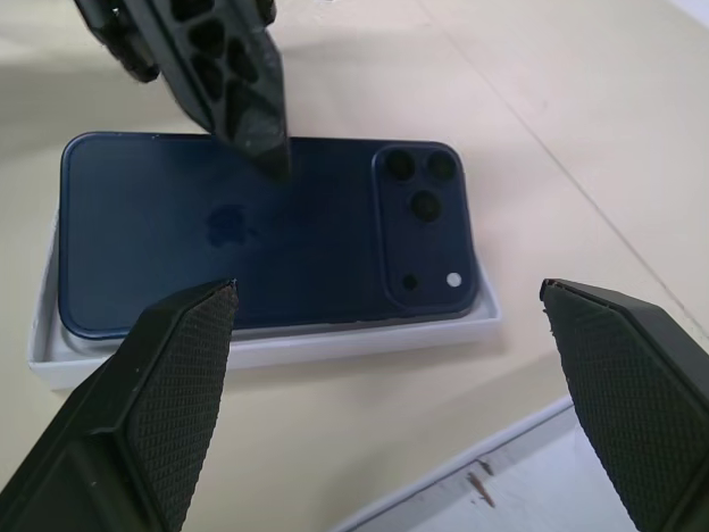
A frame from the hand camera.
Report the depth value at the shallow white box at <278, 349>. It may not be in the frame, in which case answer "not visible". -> It's about 17.6 centimetres away.
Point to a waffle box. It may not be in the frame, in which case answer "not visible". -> not visible
